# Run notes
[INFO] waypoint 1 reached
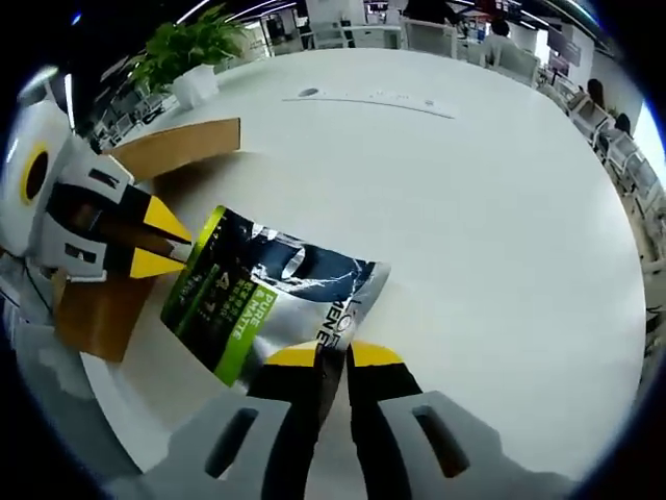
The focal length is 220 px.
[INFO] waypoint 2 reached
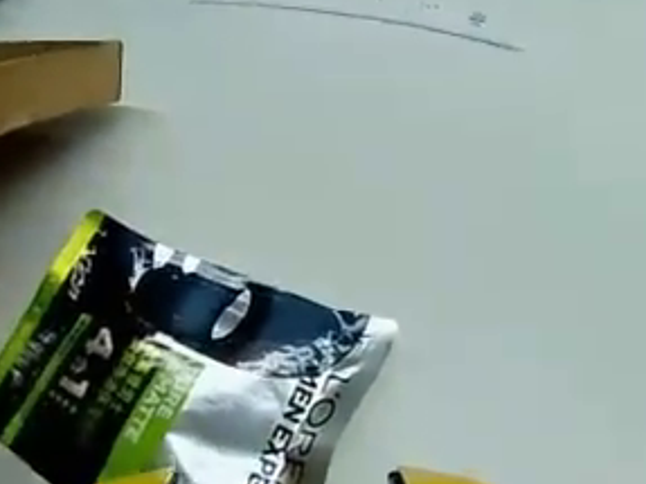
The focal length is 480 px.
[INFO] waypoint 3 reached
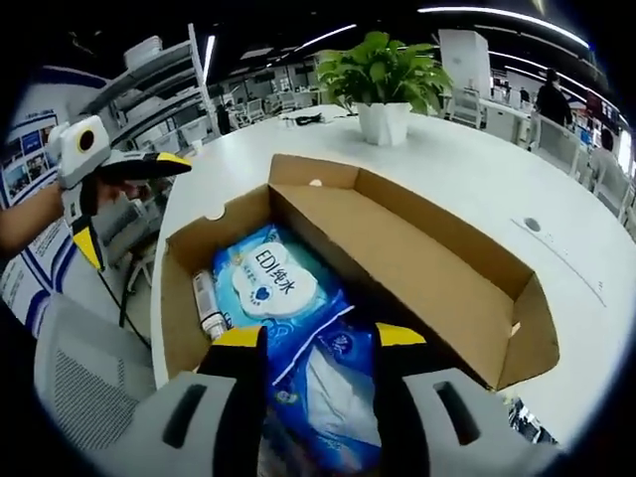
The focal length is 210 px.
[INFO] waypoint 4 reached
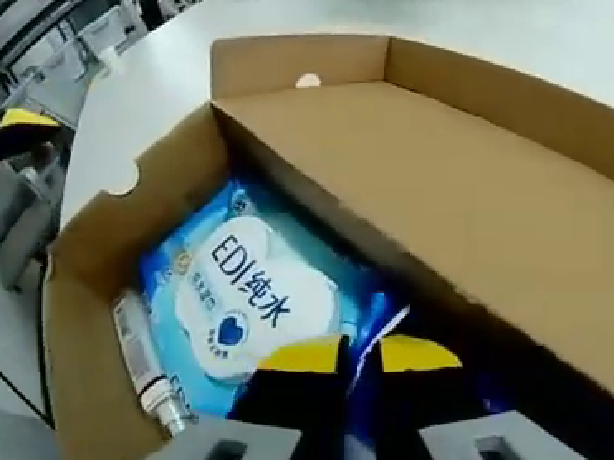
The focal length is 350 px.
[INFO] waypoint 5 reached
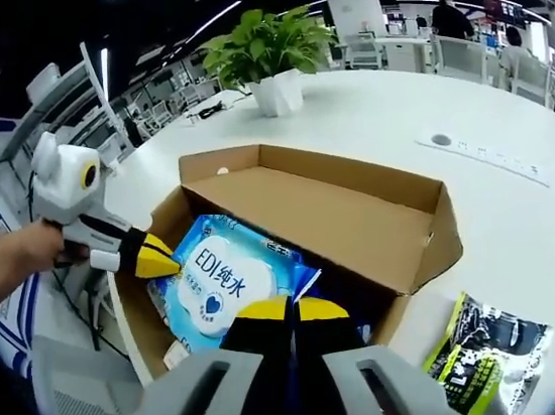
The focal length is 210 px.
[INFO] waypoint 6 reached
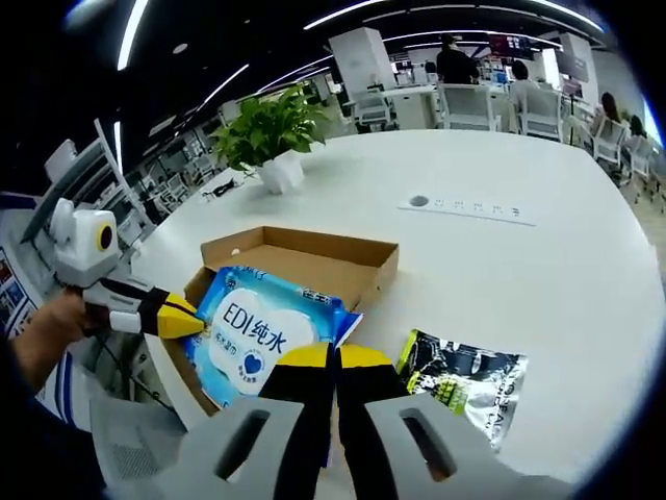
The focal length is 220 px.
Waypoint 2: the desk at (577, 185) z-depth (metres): 0.233
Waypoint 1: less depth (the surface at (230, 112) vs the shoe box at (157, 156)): shoe box at (157, 156)
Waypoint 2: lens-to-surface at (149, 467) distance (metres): 0.156
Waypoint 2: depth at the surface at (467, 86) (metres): 0.288
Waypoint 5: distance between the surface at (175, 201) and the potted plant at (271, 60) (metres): 0.433
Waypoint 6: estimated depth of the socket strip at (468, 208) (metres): 0.371
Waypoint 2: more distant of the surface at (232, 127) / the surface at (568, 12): surface at (568, 12)
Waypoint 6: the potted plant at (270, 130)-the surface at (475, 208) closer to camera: surface at (475, 208)
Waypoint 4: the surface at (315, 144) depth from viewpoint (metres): 0.149
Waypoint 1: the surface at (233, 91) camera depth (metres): 0.464
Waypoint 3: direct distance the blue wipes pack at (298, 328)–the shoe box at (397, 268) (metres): 0.090
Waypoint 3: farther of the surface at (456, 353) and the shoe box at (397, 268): shoe box at (397, 268)
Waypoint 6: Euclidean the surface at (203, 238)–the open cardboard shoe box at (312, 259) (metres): 0.534
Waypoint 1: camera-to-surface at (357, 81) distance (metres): 0.336
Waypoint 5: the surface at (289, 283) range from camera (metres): 0.130
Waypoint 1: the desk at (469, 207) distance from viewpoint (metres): 0.161
